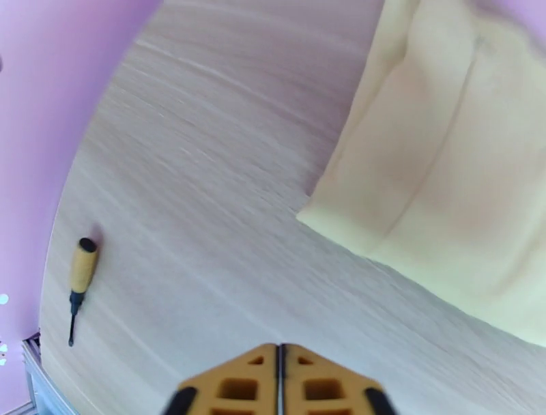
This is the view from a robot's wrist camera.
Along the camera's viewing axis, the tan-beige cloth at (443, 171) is 12.0 cm out.
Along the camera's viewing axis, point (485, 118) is 11.8 cm out.
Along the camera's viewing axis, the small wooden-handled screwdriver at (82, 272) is 20.5 cm out.
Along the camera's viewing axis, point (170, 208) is 19.8 cm out.
